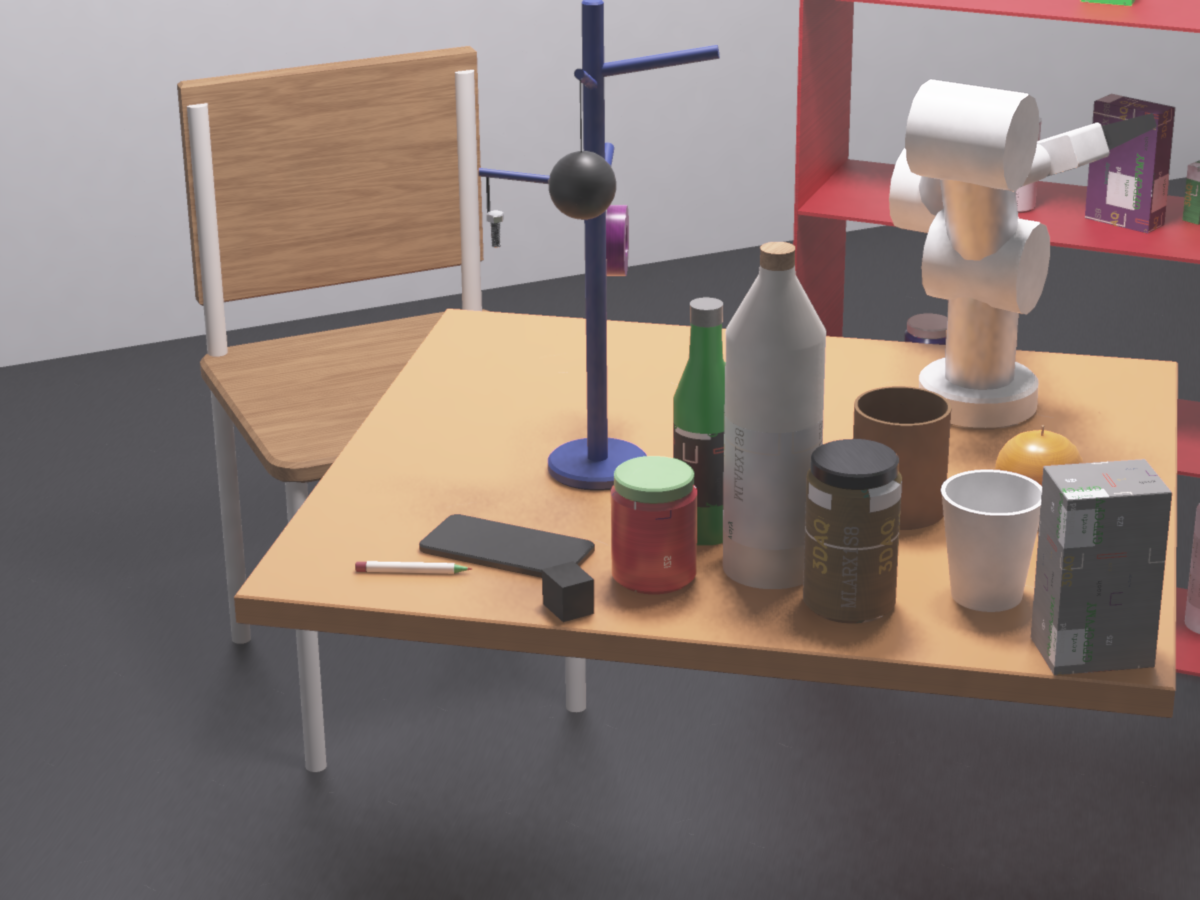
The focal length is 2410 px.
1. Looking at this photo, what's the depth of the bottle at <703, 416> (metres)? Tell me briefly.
It's 2.20m away.
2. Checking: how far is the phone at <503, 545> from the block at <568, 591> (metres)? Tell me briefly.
It comes to 0.15m.
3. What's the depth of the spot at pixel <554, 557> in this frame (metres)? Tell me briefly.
2.22m or so.
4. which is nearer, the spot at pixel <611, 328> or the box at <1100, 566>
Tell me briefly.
The box at <1100, 566>, by the look of it.
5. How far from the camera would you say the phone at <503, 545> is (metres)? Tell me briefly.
Maybe 2.24m.
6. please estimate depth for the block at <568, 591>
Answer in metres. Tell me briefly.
The block at <568, 591> sits about 2.12m away.
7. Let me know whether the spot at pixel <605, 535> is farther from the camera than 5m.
No.
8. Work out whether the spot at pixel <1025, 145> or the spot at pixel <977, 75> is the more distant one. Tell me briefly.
That's the spot at pixel <977, 75>.
